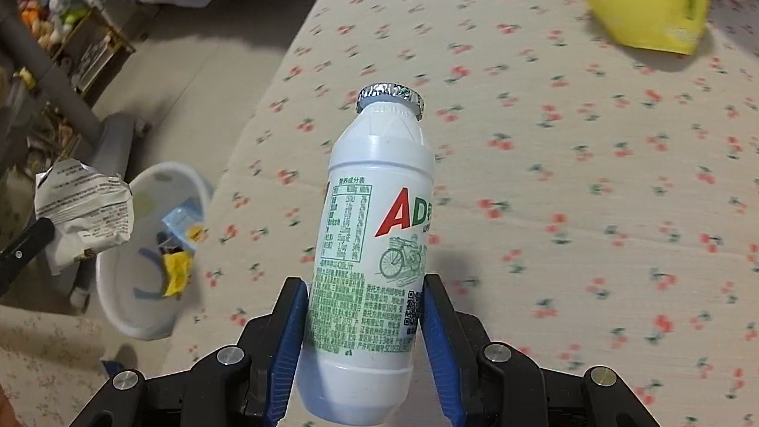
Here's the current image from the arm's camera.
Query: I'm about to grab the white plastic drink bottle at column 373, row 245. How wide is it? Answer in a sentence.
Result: Width-wise, the white plastic drink bottle at column 373, row 245 comes in at 3.4 centimeters.
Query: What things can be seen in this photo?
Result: Bottle, gripper jaws, patterned cloth, trash bin, crumpled printed paper, yellow object
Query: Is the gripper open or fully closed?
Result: The gripper is partly open, with its jaws on either side of something.
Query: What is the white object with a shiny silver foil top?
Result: A plastic drink bottle
